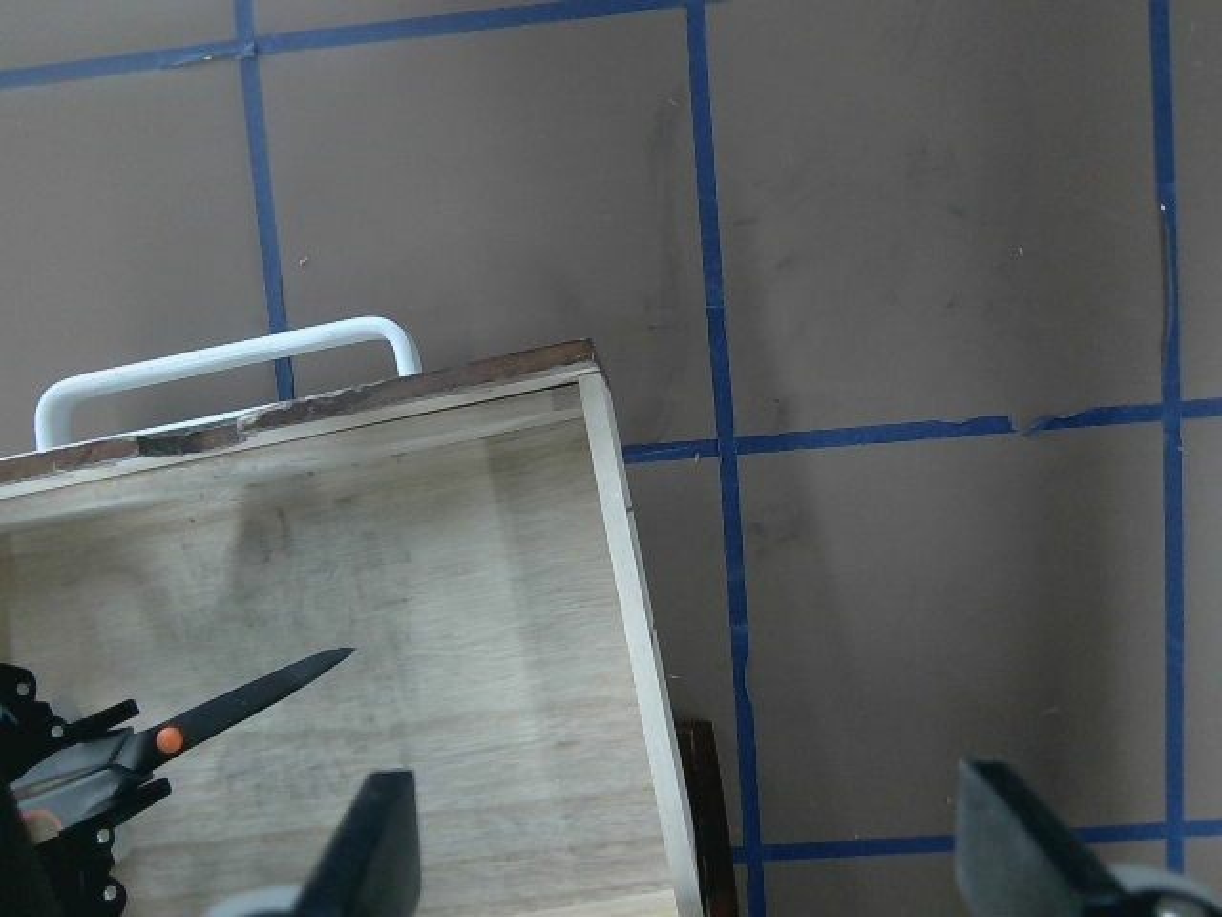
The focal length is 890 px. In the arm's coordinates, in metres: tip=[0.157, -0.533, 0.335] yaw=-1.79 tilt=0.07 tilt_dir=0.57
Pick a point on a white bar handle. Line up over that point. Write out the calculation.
White bar handle: pixel (52, 415)
Where the gripper would land: (673, 533)
Gap right in the image ≈ -0.260 m
Gap up in the image ≈ 0.072 m
Image right, in the arm's axes = (cos(yaw), sin(yaw)) = (cos(-1.79), sin(-1.79)) = (-0.217, -0.976)
Image up, in the arm's axes = (-sin(yaw), cos(yaw)) = (0.976, -0.217)
Move = gap right × image right + gap up × image up = -0.260 × (-0.217, -0.976) + 0.072 × (0.976, -0.217) = (0.127, 0.238) m
Goal = tip + move = (0.157, -0.533) + (0.127, 0.238) = (0.284, -0.295) m
Length of the move = √(0.127² + 0.238²) = 0.270 m
Lined up before moving (within 0.02 m)? 0.270 ≥ 0.02, so no
